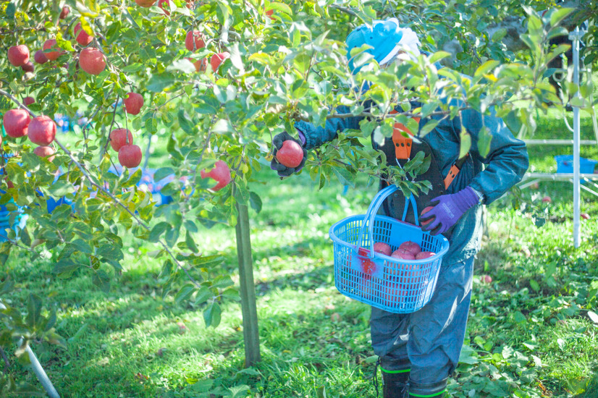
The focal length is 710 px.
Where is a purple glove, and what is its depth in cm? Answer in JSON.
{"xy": [448, 210], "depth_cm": 246.8}
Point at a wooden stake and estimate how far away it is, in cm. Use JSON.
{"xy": [247, 285], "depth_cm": 311.6}
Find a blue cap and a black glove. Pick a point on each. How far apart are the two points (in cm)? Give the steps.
Blue cap: at (374, 39), depth ≈ 241.8 cm
Black glove: at (276, 147), depth ≈ 241.3 cm
Difference across the image ≈ 49.8 cm
Depth difference = 241.8 - 241.3 = 0.5 cm
Total distance = √(difference across the image² + depth difference²) = √(49.8² + 0.5²) = 49.8 cm
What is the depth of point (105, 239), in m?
2.324
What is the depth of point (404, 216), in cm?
272.6
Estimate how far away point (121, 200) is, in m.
2.271
